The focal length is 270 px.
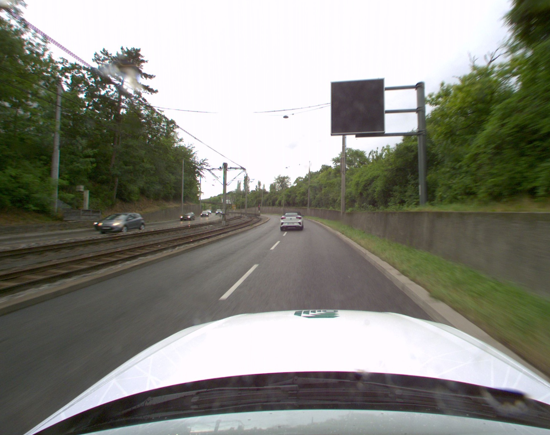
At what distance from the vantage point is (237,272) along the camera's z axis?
698cm

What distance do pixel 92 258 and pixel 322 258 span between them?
26.7 ft

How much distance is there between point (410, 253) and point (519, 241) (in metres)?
3.16

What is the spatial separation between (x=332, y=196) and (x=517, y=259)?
110 ft

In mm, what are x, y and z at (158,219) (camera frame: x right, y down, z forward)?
(-16419, 203, 41897)

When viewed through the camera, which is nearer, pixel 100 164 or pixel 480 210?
pixel 480 210

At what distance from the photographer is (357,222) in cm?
1705

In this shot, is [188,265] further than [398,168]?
No

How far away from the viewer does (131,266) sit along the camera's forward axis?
794cm

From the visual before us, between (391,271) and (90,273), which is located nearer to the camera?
(391,271)

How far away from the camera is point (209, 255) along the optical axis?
9796 millimetres

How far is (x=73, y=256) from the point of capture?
36.5 ft

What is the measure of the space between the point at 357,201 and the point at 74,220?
24.3 metres

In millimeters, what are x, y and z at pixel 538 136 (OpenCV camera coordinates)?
(6467, -1956, 5649)

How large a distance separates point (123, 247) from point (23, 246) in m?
3.91

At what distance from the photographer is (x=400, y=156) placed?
1370 cm

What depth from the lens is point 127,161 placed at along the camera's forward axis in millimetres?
32771

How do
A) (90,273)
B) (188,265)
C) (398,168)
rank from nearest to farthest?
(90,273)
(188,265)
(398,168)

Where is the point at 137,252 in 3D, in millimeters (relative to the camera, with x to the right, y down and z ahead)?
(-5506, 1407, 12093)

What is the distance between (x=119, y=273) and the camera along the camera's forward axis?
24.2ft

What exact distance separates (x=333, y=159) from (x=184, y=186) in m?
34.5

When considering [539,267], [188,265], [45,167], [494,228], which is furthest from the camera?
[45,167]

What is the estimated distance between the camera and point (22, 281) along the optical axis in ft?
25.5
